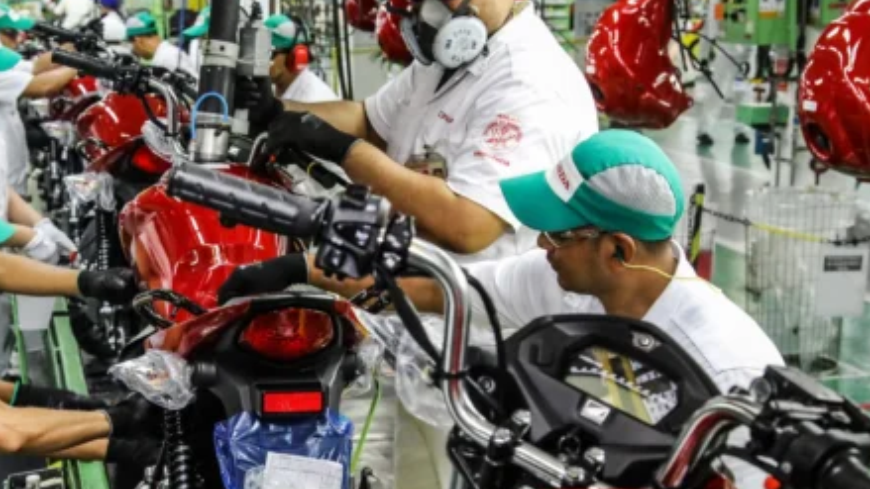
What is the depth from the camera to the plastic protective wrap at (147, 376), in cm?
339.6
